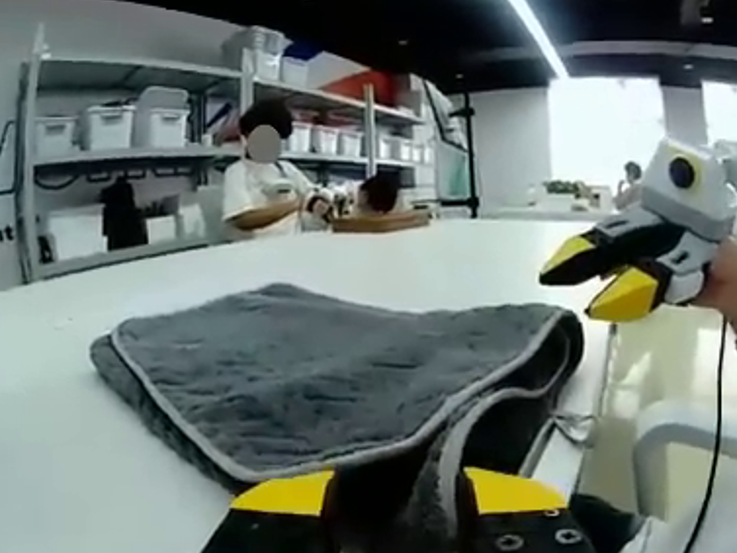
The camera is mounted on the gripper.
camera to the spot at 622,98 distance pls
About 448.6 cm.
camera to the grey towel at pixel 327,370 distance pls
About 23.0 cm.
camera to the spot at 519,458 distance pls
About 17.3 cm.
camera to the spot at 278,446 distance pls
About 16.6 cm.
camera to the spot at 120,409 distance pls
About 23.6 cm.
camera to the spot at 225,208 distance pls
About 171.2 cm.
